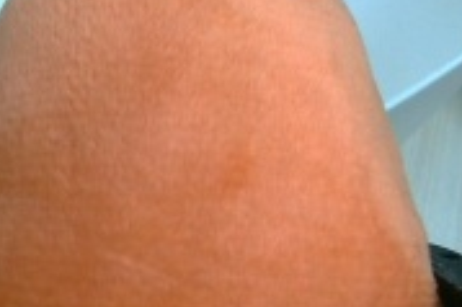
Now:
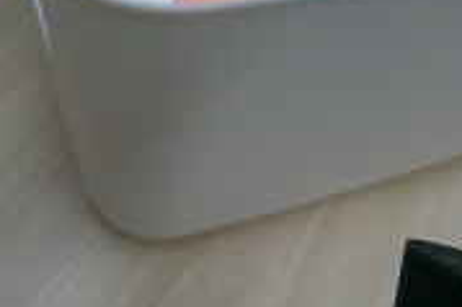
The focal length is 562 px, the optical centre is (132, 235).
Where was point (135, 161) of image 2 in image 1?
hidden
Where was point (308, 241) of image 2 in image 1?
hidden
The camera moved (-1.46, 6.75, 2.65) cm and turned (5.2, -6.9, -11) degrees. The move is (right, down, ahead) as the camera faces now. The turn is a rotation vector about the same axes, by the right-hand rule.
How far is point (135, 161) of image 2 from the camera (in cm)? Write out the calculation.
Same point in image 1: hidden, so can't triangulate
Depth by eye ≈ 19.9 cm
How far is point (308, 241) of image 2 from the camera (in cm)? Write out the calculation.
Same point in image 1: hidden, so can't triangulate
Depth by eye ≈ 26.2 cm
